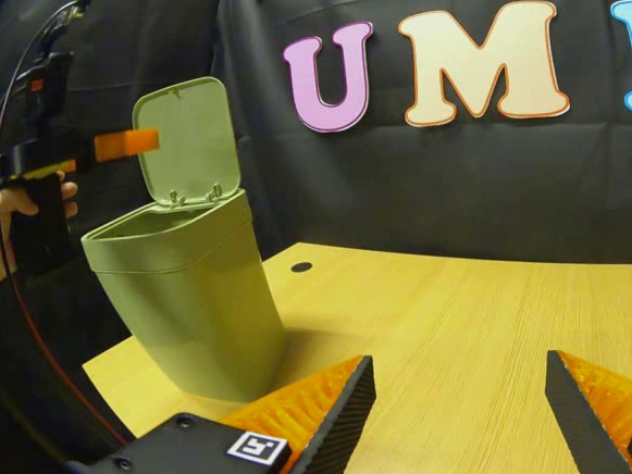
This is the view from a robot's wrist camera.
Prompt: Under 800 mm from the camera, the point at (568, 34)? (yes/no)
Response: Yes.

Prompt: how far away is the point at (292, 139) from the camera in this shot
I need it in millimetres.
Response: 978 mm.

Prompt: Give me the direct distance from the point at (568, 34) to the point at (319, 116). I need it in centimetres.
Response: 62.6 cm.

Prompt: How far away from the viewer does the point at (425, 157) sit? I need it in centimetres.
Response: 73.7 cm.

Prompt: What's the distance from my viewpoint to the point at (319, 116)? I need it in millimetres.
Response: 887 mm.

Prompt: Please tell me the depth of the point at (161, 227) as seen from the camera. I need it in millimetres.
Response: 532 mm.

